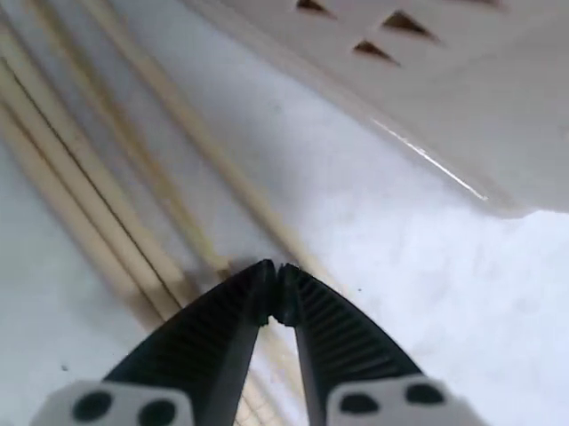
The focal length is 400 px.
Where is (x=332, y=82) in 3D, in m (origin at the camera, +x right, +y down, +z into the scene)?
(0.013, -0.043, 0.132)

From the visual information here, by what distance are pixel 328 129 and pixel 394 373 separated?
0.080 meters

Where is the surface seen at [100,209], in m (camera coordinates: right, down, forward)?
(-0.058, -0.001, 0.121)

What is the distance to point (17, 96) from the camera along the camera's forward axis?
0.113 m

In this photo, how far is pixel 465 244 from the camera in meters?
0.146

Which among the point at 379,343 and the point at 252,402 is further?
the point at 252,402

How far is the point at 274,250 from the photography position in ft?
0.438

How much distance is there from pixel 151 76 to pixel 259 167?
4.3 centimetres

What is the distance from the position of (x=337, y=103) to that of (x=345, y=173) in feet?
0.077

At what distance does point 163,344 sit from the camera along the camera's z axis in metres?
0.092

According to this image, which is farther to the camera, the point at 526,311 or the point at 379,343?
the point at 526,311

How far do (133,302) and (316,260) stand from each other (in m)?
0.060

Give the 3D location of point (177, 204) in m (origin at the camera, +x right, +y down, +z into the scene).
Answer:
(-0.036, -0.003, 0.127)

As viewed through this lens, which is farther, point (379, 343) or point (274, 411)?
point (274, 411)

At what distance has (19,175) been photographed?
11.5cm

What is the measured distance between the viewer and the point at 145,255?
4.94 inches

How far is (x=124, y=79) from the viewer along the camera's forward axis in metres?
0.122

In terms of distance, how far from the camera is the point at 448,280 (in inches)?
5.75

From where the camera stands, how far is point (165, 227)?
127mm

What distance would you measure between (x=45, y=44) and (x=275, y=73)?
0.067 meters
